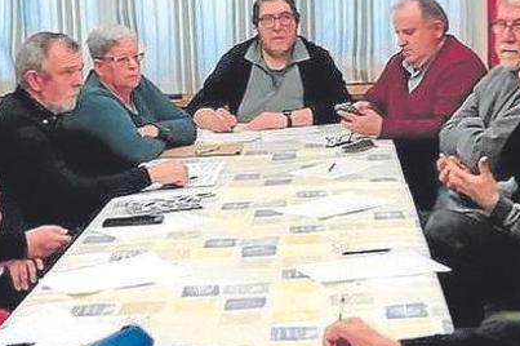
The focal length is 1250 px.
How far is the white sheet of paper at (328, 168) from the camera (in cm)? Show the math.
Edge pixels: (294, 175), (372, 163)
Actual size ≈ 24.6 cm
Apparent size = sqrt((372 - 294)^2 + (175 - 163)^2) = 79 px
Distance from the camera = focal length * actual size / apparent size = 1250 * 24.6 / 79 = 389.2 cm
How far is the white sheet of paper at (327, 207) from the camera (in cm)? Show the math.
Edge pixels: (285, 214), (378, 199)
Actual size ≈ 25.2 cm
Apparent size = sqrt((378 - 285)^2 + (214 - 199)^2) = 94 px
Distance from the camera = focal length * actual size / apparent size = 1250 * 25.2 / 94 = 335.1 cm
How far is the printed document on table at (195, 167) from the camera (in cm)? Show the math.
Edge pixels: (140, 166), (221, 165)
Actual size ≈ 25.7 cm
Apparent size = sqrt((221 - 140)^2 + (166 - 165)^2) = 81 px
Distance from the camera = focal length * actual size / apparent size = 1250 * 25.7 / 81 = 396.6 cm
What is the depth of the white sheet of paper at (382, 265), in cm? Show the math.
Edge pixels: (299, 272), (436, 261)
Actual size ≈ 29.3 cm
Apparent size = sqrt((436 - 299)^2 + (272 - 261)^2) = 137 px
Distance from the camera = focal length * actual size / apparent size = 1250 * 29.3 / 137 = 267.3 cm
